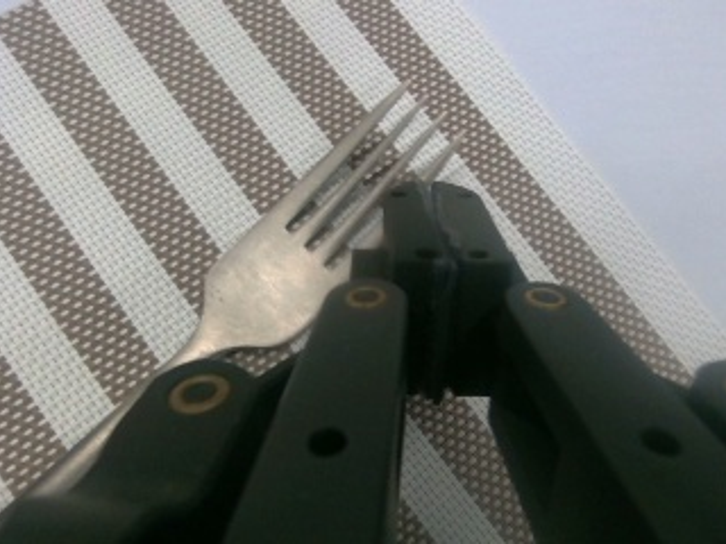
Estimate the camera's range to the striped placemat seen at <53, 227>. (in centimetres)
10.7
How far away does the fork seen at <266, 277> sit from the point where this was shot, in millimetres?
107
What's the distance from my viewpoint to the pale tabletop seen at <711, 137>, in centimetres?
11.8
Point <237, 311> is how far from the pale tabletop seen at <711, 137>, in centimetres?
12.3
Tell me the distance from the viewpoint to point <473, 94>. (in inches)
4.6
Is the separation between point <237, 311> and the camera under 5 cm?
no
